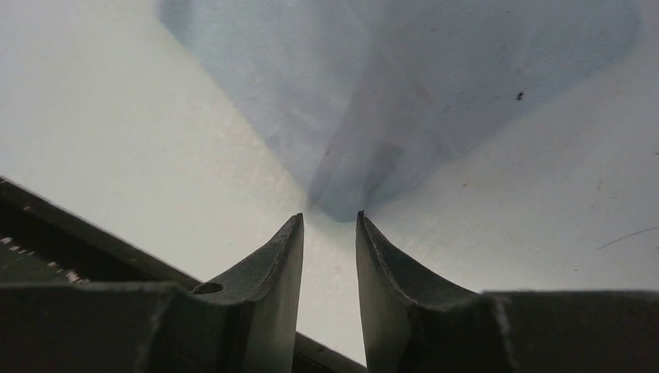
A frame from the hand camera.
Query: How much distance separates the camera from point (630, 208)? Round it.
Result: The camera is 14 centimetres from point (630, 208).
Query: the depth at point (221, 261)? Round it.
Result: Somewhere near 18 centimetres.
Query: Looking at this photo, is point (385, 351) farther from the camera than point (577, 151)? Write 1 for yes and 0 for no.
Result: 0
